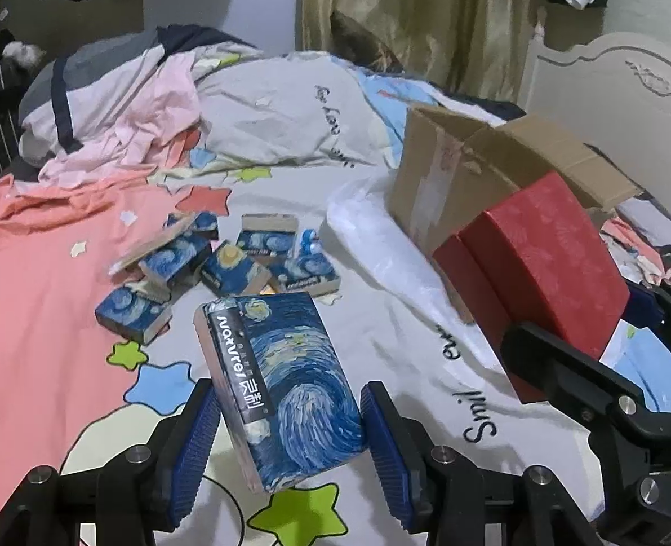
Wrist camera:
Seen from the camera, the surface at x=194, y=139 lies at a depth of 21.5 inches.
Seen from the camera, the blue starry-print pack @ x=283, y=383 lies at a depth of 4.1 inches.
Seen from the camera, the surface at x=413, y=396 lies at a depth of 10.8 inches.
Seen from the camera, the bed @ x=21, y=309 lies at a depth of 10.5 inches.
